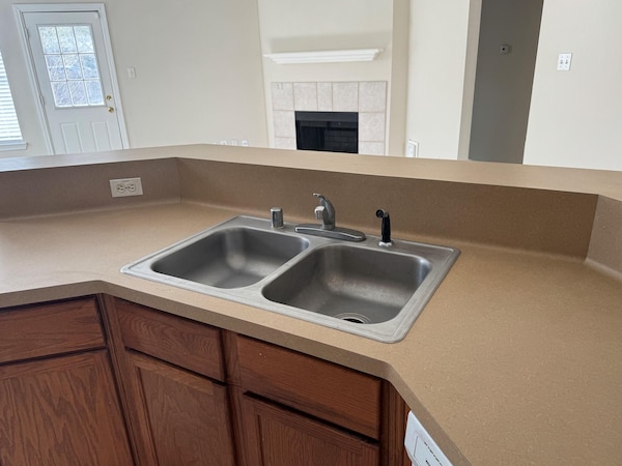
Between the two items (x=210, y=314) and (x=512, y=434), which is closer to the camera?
(x=512, y=434)

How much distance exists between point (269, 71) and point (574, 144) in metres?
3.74

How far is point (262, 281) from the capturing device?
107cm

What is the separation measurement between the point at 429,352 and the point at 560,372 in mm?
214

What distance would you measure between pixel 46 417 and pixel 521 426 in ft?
4.01

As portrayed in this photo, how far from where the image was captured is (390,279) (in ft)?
4.04

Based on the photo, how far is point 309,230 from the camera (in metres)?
1.35

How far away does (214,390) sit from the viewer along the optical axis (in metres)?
1.03

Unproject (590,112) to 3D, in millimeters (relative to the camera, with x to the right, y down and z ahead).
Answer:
(1751, -756, 2646)

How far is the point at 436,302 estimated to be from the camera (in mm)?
928

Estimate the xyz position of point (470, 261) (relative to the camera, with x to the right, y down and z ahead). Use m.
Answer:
(0.43, 0.08, 1.13)

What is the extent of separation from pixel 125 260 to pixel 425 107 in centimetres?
345

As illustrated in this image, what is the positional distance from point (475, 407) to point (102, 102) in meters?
5.53

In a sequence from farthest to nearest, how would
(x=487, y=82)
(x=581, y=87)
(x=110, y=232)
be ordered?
(x=487, y=82) → (x=581, y=87) → (x=110, y=232)

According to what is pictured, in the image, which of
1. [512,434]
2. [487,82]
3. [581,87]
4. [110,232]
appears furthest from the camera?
[487,82]

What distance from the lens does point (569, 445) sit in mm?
570

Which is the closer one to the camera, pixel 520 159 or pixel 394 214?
pixel 394 214

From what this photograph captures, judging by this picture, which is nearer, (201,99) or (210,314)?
(210,314)

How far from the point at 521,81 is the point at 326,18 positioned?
2345 millimetres

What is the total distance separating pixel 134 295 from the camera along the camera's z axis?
1051 millimetres

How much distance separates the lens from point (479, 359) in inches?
29.4

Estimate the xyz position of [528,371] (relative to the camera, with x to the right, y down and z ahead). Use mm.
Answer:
(370, 236, 715)

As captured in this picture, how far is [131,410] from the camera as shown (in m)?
1.24
